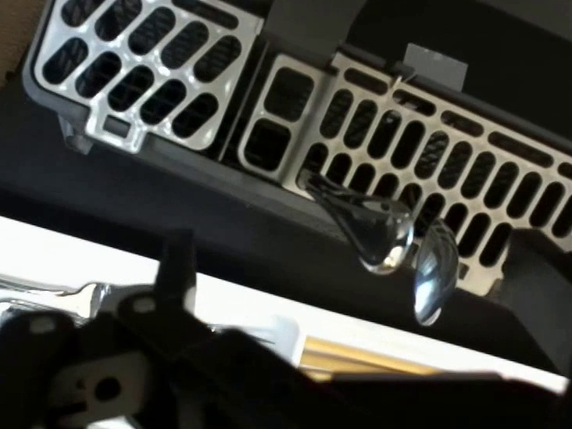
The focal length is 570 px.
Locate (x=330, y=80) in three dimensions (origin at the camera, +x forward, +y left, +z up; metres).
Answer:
(0.262, -0.020, 0.061)

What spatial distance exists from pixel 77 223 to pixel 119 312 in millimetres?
287

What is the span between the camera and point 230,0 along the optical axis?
0.248 m

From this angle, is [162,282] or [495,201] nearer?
[162,282]

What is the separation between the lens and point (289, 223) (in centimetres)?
40.2

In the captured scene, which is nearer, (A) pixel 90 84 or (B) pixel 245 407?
(B) pixel 245 407

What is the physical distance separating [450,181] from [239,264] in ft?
0.553

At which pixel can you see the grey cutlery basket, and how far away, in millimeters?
(141, 58), 252 millimeters

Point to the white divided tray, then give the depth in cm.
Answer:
(1, 224), 32.8 cm

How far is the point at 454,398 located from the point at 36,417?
0.065 meters

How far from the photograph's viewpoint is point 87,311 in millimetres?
372

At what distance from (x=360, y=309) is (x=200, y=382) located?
1.080ft

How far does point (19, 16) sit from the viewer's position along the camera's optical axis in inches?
42.24

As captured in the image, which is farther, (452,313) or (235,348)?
(452,313)

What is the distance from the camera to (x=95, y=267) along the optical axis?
0.360m

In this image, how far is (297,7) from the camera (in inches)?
9.12

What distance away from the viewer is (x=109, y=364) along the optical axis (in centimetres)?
11.1

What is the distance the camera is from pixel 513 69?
439 mm

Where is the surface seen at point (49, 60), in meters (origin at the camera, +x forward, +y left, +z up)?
(0.251, 0.107, 0.070)
